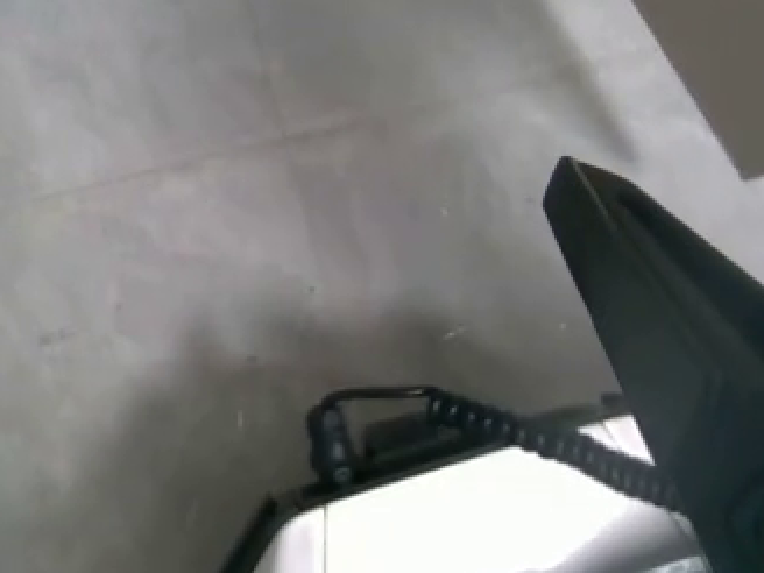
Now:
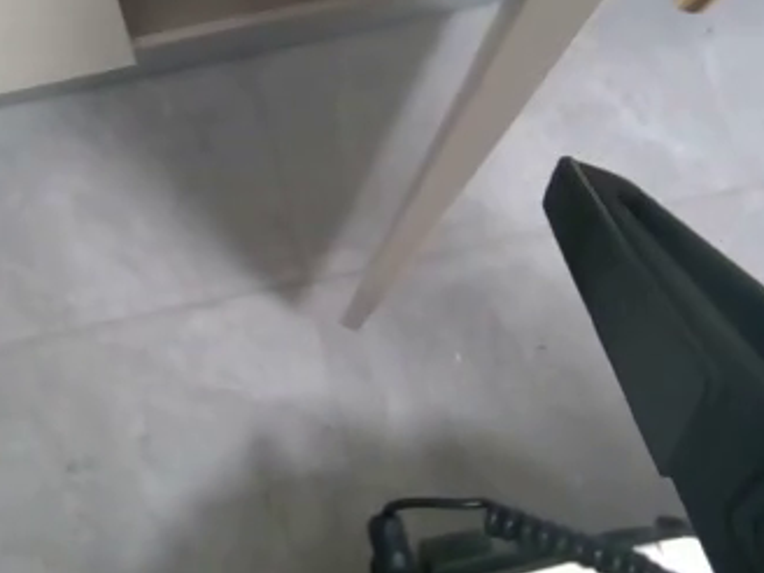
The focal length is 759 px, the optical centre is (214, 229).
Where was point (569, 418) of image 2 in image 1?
[555, 270]
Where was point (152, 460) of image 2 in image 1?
[130, 330]
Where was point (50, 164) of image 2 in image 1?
[0, 21]
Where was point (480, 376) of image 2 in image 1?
[467, 231]
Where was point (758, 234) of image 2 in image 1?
hidden
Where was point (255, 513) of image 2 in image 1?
[238, 378]
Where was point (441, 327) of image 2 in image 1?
[426, 182]
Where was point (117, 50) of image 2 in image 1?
out of view
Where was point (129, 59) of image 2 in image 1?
out of view
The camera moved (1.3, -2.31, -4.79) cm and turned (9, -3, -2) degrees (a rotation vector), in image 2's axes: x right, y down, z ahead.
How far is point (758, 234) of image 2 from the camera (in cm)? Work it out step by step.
In image 1: hidden, so can't triangulate
Depth ~ 80.2 cm
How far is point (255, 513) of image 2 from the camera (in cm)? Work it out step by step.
In image 1: (238, 378)
Lens distortion: small
Without the rotation = (238, 378) rotated by (-9, 3, 2) degrees = (272, 509)
Parallax in x = 272 - 255 = 17 px
Pixels from centre = 272 - 214 = 58 px
Depth = (focal length * move right - pixels from centre * move ahead) / parallax = (759 * 1.3 - 58 * (-4.79)) / 17 = (986.7 - (-277.82)) / 17 = 1264.52 / 17 = 74.4 cm
